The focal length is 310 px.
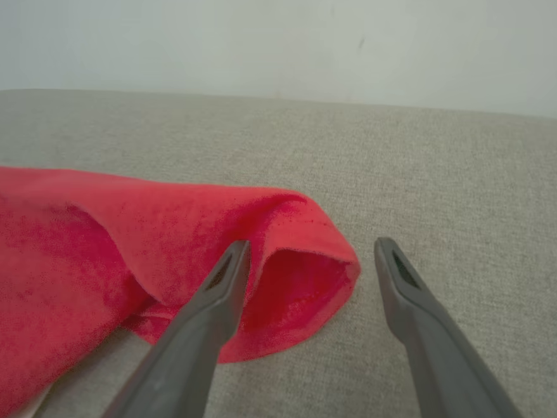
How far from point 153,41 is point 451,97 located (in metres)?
0.407

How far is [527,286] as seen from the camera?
4.39 inches

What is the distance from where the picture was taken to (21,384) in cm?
11.3

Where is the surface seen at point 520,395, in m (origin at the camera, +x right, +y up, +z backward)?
(0.081, -0.063, -0.086)

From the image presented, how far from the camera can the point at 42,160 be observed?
0.285 m

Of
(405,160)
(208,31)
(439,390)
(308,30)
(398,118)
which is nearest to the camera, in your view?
(439,390)

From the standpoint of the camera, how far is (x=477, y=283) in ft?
0.386

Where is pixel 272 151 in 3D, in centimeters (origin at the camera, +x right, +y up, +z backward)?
(-0.3, 4.1, -23.0)

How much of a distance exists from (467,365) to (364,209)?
0.111 metres

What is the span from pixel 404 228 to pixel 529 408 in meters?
0.088

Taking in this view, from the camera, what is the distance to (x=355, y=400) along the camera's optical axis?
100 mm

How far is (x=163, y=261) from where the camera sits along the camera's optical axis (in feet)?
0.381

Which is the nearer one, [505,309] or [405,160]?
[505,309]

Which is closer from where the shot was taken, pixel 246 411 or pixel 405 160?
pixel 246 411

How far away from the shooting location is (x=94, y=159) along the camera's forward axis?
265 mm

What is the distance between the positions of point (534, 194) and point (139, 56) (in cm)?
53.1

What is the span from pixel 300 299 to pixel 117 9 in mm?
507

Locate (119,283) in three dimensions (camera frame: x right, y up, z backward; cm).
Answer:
(-6.2, -3.0, -12.9)

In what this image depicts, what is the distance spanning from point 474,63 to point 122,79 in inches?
19.94

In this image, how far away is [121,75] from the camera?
1.763ft

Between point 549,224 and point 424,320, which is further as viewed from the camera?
point 549,224

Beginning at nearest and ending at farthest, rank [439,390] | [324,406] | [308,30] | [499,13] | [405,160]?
[439,390], [324,406], [405,160], [499,13], [308,30]

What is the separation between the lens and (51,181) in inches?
5.32
